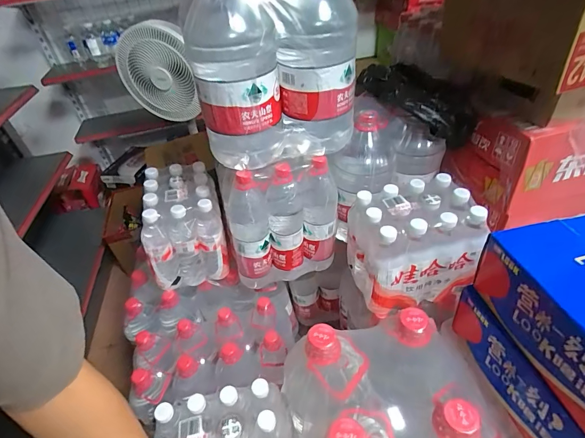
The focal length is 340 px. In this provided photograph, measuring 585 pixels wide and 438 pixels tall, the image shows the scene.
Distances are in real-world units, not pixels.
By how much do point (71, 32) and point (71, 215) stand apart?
3.295ft

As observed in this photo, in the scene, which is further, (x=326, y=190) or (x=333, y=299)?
(x=333, y=299)

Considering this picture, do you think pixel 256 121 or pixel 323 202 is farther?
pixel 323 202

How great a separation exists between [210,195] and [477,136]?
65.6cm

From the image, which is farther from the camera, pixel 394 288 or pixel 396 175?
pixel 396 175

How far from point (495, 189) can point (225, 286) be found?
0.710 metres

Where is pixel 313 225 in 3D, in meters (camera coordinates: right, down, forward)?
(0.050, 0.016, 0.800)

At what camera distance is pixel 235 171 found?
697 millimetres

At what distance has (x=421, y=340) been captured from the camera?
1.891 ft

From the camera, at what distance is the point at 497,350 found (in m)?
0.558

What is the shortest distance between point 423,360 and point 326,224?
33.9 centimetres

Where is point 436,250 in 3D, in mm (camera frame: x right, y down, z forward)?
(279, 62, 668)

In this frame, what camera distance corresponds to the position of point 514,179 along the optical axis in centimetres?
75.1

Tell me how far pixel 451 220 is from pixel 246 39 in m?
0.493

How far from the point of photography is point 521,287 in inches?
19.12

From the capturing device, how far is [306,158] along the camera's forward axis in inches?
28.04

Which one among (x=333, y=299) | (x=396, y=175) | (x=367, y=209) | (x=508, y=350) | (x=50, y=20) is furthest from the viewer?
(x=50, y=20)

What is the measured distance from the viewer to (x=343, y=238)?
36.97 inches

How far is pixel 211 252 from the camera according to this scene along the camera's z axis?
836 millimetres

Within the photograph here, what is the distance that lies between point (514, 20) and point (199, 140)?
1031 mm

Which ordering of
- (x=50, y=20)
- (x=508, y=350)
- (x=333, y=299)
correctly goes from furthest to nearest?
(x=50, y=20), (x=333, y=299), (x=508, y=350)

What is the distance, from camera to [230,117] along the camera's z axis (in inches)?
24.08

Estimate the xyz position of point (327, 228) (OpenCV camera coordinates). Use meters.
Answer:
(0.081, 0.023, 0.800)
